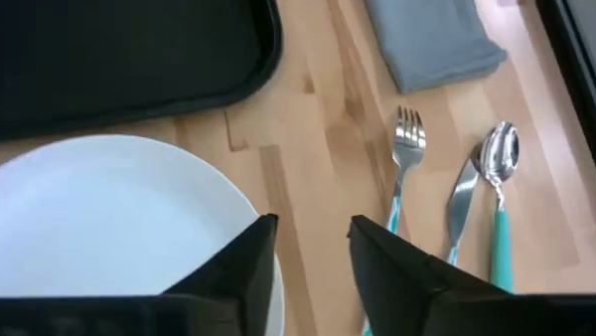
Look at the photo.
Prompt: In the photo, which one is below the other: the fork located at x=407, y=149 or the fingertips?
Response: The fingertips

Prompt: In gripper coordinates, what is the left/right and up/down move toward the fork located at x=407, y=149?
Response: Right: 0.102 meters, then down: 0.028 meters

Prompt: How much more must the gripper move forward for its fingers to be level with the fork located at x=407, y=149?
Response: About 0.197 meters

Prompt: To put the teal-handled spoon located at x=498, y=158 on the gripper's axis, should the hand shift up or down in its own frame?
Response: Down

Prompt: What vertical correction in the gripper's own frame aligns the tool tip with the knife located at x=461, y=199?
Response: Down: 0.071 meters

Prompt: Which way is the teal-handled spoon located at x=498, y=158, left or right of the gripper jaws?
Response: Right

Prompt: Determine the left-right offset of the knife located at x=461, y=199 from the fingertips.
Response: Right: 0.153 meters

